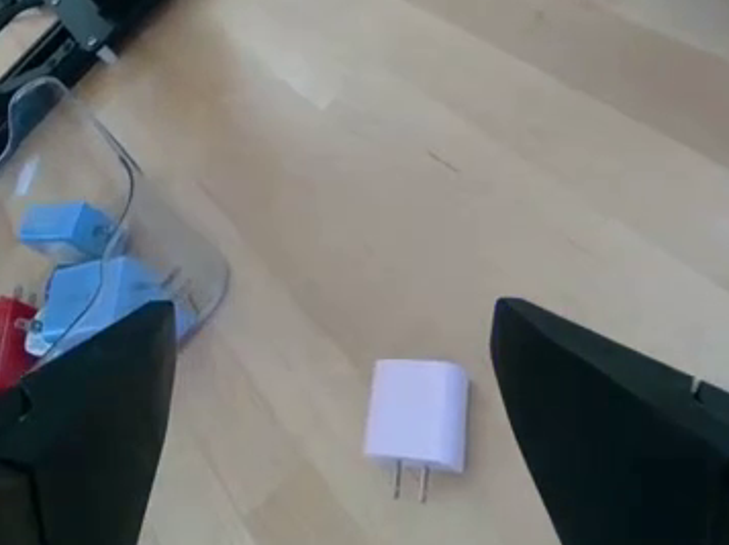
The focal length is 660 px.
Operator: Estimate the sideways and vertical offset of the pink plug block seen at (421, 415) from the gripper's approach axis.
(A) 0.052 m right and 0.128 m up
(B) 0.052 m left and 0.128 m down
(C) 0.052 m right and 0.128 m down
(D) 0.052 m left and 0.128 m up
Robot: (C)
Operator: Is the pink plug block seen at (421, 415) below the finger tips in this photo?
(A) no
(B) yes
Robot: (B)
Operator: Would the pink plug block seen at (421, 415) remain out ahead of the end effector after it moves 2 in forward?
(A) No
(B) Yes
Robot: (B)
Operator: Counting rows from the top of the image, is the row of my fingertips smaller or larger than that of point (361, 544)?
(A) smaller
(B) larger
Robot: (A)
